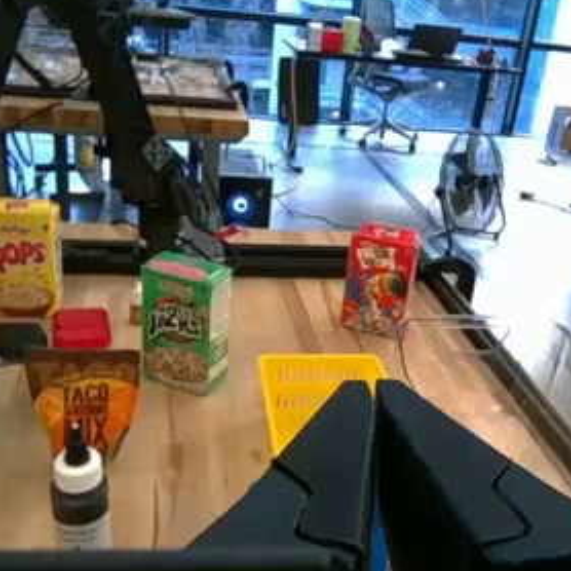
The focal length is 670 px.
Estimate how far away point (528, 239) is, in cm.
355.3
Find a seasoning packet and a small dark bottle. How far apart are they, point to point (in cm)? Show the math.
Seasoning packet: at (83, 381), depth: about 48.7 cm
Small dark bottle: at (83, 522), depth: about 40.3 cm
Difference in the image plane: about 8.1 cm
Depth difference = 48.7 - 40.3 = 8.4 cm
Total distance = sqrt(difference in the image plane^2 + depth difference^2) = sqrt(8.1^2 + 8.4^2) = 11.7 cm
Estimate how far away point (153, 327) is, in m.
0.624
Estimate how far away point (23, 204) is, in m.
0.692
